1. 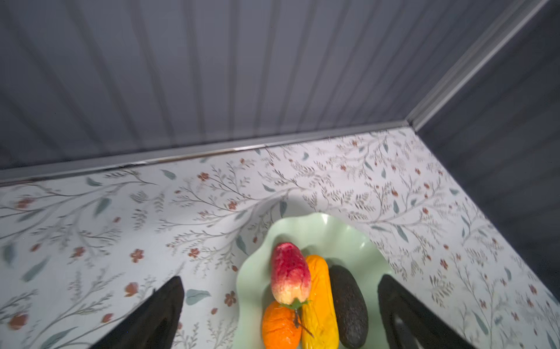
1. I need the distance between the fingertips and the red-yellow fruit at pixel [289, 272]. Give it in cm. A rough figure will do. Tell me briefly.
Around 16 centimeters to the red-yellow fruit at pixel [289, 272].
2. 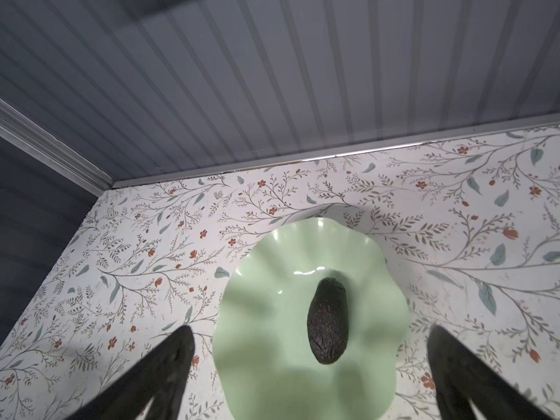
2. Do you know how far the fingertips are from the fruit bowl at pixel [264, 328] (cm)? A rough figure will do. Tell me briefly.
roughly 26 centimeters
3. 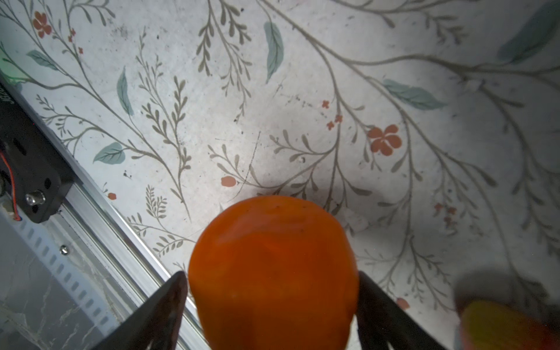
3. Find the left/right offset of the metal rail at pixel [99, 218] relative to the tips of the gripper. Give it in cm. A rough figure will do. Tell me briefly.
Roughly 14 centimeters left.
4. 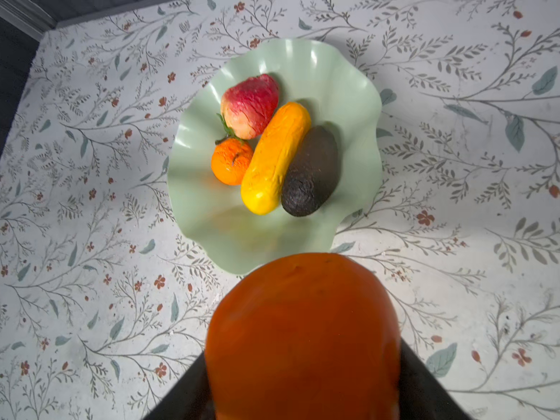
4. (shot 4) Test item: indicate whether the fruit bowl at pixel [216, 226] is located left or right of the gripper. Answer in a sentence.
For the fruit bowl at pixel [216, 226], it's left.
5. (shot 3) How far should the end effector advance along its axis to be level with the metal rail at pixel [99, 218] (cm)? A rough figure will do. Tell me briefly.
Something like 7 centimeters.
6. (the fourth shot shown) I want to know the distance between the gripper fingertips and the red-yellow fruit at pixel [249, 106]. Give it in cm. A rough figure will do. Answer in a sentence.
I estimate 22 centimeters.
